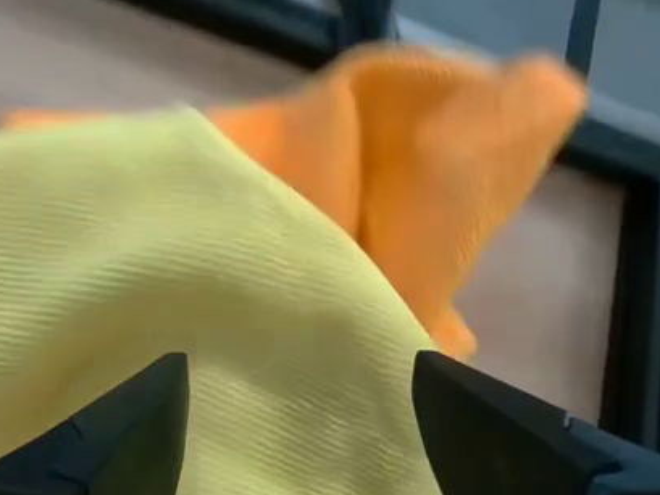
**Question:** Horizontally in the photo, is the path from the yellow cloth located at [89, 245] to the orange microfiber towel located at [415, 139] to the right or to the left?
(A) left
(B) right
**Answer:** B

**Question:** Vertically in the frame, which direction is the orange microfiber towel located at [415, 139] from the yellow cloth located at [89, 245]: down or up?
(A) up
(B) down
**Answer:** A

